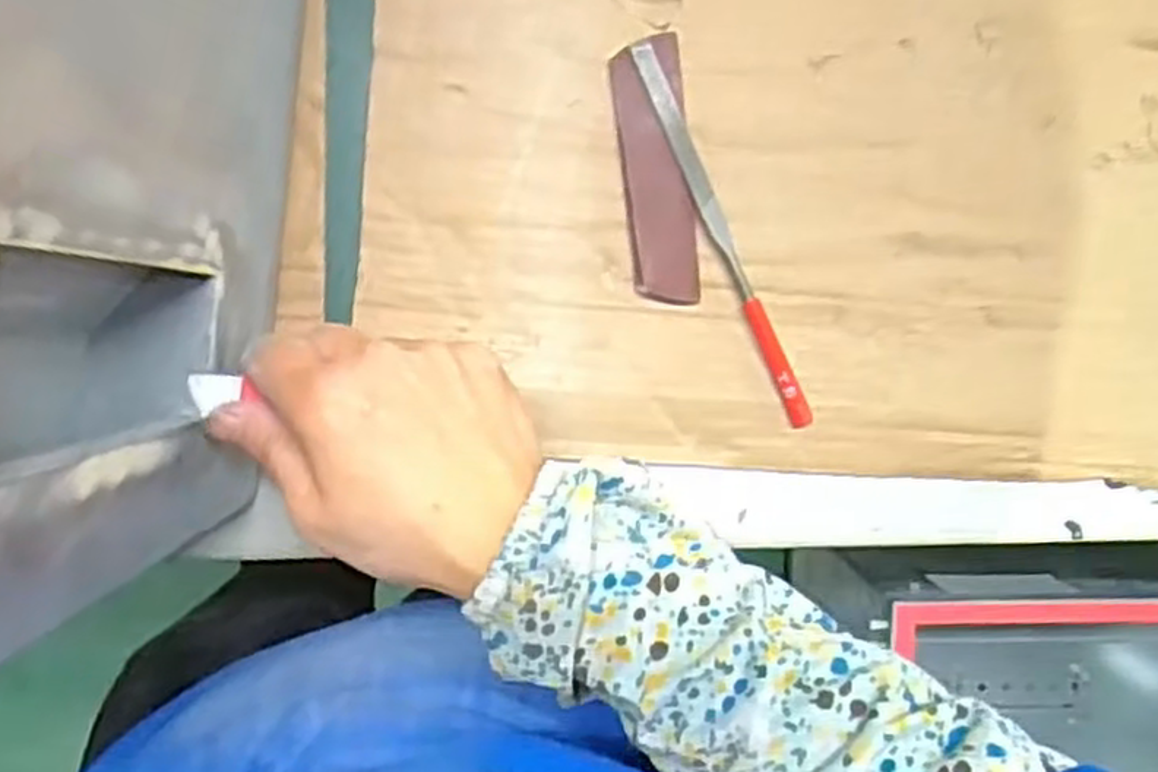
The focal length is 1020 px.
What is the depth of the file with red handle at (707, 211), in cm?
44.8
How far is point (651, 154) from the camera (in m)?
0.439
